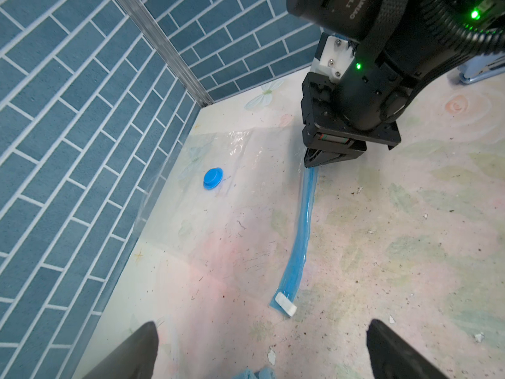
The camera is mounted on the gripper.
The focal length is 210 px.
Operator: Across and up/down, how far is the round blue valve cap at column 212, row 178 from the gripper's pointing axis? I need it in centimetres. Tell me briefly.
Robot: Shift 10.3 centimeters to the left and 7.0 centimeters down.
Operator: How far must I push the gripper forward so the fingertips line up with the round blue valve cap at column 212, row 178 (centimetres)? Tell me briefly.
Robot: 35.6 centimeters or so.
